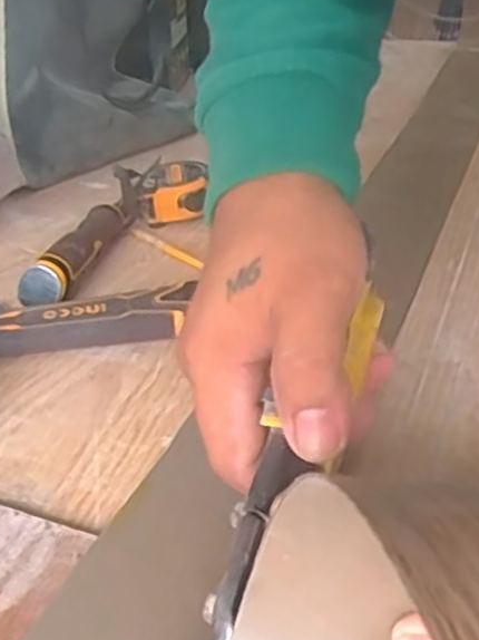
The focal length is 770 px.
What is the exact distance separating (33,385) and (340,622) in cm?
25.9

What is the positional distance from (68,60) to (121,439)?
41.6 cm

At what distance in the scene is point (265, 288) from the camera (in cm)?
26.9

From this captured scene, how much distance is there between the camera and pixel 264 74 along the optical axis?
12.27 inches

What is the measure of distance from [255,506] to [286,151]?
0.137 meters

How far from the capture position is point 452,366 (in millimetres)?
451

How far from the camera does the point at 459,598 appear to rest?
0.355 ft

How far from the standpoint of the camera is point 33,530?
32.2 centimetres

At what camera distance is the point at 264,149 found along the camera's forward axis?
1.001 feet

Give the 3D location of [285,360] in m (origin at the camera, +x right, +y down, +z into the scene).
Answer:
(0.014, 0.013, 0.254)

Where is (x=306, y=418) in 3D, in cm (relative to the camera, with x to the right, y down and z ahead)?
(2.1, 3.2, 25.3)

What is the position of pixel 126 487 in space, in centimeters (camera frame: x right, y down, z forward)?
(-5.4, 7.9, 36.2)

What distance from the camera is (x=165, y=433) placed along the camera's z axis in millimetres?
396

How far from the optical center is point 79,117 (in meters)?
0.690

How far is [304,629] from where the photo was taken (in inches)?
8.80
